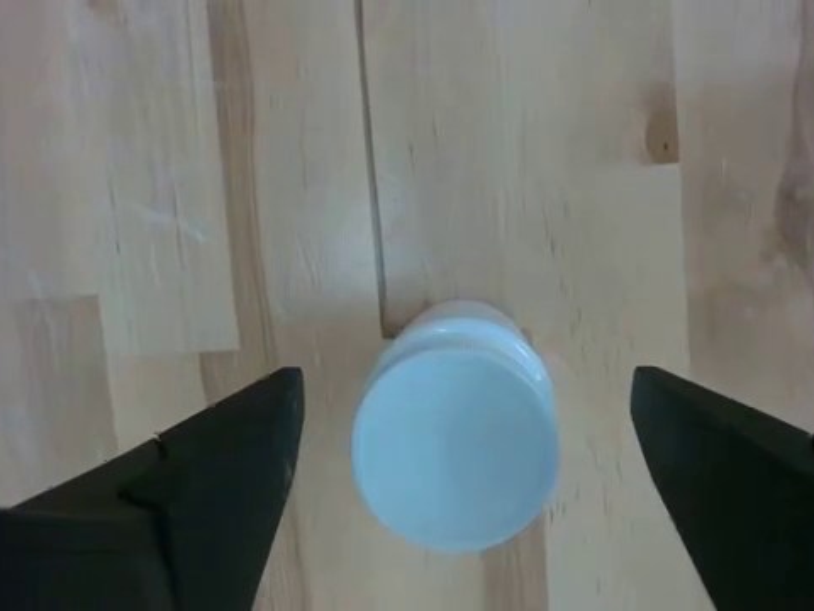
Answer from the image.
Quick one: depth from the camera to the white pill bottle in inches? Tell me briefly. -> 3.7 inches.
